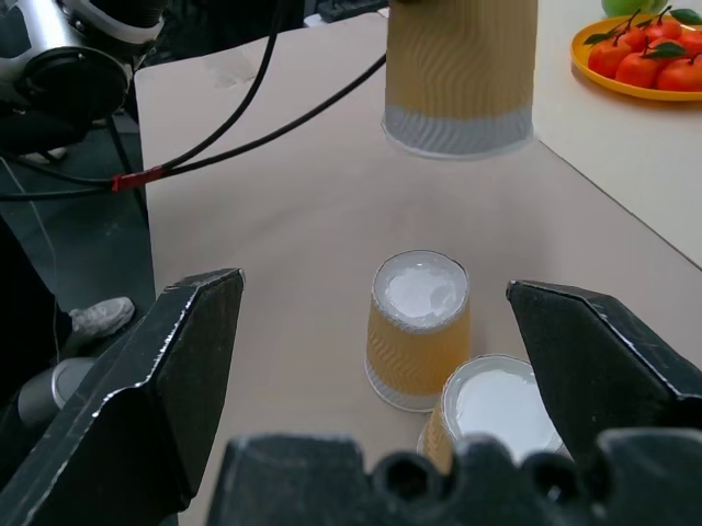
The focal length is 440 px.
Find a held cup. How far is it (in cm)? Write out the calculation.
Location: (461, 77)
Edge pixels: (386, 74), (532, 81)
Size in the image = √((532 − 386)² + (81 − 74)²) = 146 px
True size ≈ 8.3 cm
Distance = focal length × true size ÷ size in the image = 440 × 8.3 ÷ 146 = 25.0 cm
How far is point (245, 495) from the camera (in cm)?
4.6
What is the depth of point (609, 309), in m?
0.072
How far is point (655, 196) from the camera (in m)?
0.367
